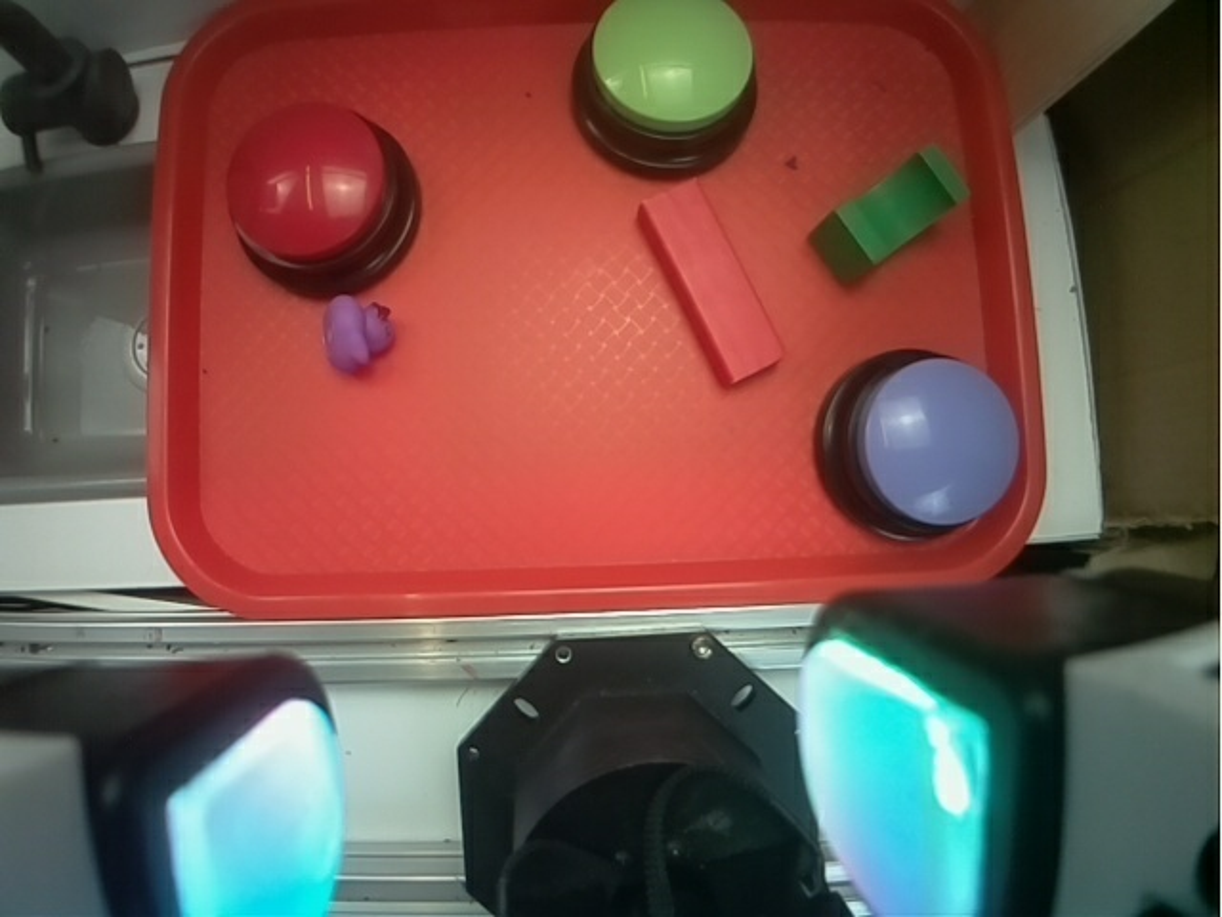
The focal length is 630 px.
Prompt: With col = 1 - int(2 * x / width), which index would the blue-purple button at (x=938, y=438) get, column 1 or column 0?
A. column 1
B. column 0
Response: B

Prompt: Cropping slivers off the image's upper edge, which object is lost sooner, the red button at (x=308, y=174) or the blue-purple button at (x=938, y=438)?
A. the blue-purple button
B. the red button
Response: B

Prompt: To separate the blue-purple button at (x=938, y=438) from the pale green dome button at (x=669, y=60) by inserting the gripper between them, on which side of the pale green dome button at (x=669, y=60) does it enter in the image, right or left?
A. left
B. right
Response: B

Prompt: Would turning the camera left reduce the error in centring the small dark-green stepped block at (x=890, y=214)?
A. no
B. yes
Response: A

